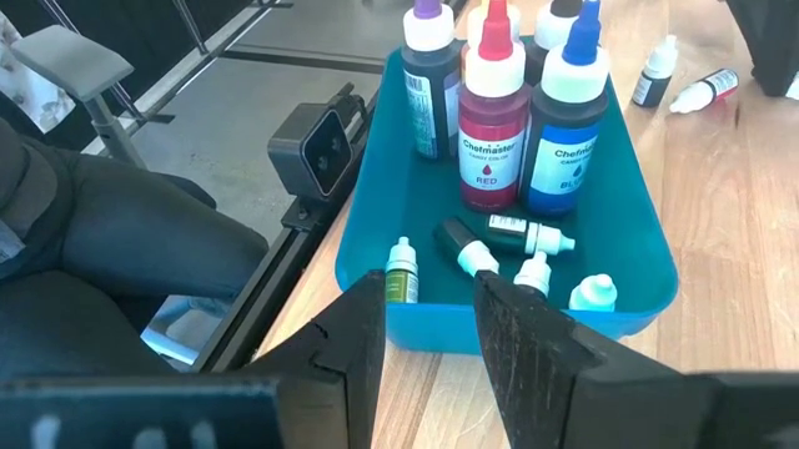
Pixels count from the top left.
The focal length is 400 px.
Operator: I need to center on the red bottle seen at (x=705, y=87). Shift left or right? Reply in plain English.
Robot: I'm going with right.
Operator: After going 3 cm forward, am I still short of the teal tray seen at (x=447, y=328)? Yes or no?
Robot: Yes.
Operator: How much should the claw move across and up or down to aim at the teal tray seen at (x=447, y=328)? A rough figure will do. Reply in plain English.
Robot: Slide 1 cm to the right and 4 cm down.
Operator: Forward gap along the approach axis between gripper tips and the red bottle seen at (x=705, y=87)? A rough figure will do. Reply in plain English.
Robot: 19 cm or so.
Operator: up or down, tool frame, gripper line to the red bottle seen at (x=705, y=87), how far
A rough figure will do. Reply in plain English.
Robot: Around 5 cm up, I think.
